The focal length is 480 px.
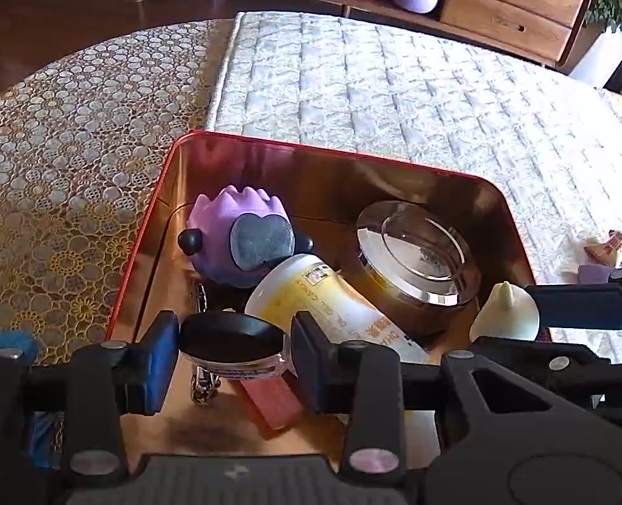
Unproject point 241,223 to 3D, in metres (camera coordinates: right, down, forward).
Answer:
(-0.030, -0.013, 0.206)

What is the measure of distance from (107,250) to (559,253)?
12.37 inches

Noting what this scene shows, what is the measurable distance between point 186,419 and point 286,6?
1.767m

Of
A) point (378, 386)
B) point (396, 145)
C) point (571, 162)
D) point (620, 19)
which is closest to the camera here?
point (378, 386)

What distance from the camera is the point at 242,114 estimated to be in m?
0.356

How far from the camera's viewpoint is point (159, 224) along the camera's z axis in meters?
0.214

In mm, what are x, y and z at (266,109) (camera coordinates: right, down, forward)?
(-34, -114, 367)

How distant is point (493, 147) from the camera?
400 millimetres

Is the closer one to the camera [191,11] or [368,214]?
[368,214]

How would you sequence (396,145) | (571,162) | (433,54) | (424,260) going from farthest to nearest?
(433,54) > (571,162) > (396,145) > (424,260)

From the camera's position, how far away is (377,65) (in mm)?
448

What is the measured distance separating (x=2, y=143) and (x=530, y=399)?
0.359m

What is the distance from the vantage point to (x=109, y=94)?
353 mm

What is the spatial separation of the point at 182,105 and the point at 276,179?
0.154m

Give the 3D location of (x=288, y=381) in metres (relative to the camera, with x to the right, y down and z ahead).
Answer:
(-0.009, 0.057, 0.204)

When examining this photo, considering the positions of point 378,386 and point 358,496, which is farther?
point 378,386

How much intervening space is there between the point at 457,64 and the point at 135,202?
0.400 meters

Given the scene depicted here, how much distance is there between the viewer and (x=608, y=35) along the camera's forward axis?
4.498 feet

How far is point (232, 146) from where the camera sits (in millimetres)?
238

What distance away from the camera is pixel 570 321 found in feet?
0.577

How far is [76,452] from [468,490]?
56mm

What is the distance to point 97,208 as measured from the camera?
27.3 cm

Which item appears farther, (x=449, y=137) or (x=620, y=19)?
(x=620, y=19)
